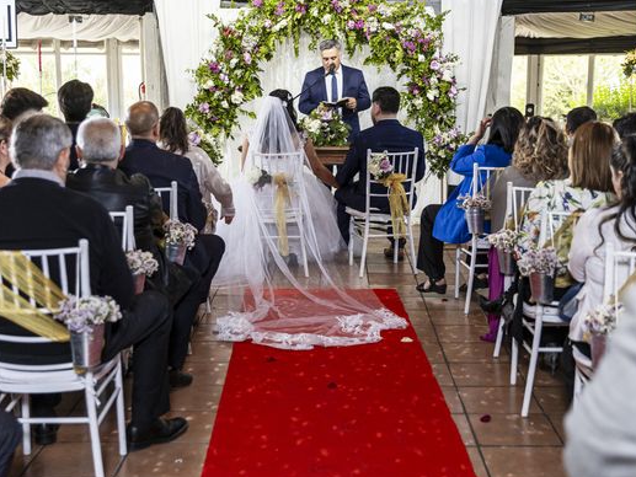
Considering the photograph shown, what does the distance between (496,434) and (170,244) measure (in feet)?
5.46

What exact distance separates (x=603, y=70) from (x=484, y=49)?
5738 millimetres

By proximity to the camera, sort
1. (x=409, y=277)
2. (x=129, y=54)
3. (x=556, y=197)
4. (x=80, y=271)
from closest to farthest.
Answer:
(x=80, y=271) < (x=556, y=197) < (x=409, y=277) < (x=129, y=54)

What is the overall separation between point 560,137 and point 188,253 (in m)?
2.04

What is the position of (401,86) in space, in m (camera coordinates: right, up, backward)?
(0.81, 1.47, -7.69)

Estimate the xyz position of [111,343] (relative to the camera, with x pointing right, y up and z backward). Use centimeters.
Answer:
(-73, -37, -284)

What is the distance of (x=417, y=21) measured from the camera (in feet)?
24.0

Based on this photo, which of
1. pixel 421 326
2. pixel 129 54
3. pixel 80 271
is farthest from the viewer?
pixel 129 54

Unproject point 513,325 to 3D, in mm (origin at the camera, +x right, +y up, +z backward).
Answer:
(928, -411, -3795)

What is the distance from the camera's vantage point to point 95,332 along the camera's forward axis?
8.50 ft

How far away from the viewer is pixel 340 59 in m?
7.40

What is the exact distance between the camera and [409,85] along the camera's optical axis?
24.3ft

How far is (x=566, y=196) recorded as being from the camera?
3.49 meters

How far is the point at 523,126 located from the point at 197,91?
3.94 meters

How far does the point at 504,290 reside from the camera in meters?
4.22

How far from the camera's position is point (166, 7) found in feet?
24.4

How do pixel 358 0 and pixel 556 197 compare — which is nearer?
pixel 556 197

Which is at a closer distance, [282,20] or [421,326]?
[421,326]

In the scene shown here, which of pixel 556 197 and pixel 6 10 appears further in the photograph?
pixel 6 10

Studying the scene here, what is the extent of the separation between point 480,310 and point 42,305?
3.11 metres

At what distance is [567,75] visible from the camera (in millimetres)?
12653

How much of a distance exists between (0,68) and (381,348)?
18.4ft

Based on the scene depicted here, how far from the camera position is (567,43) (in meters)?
12.0
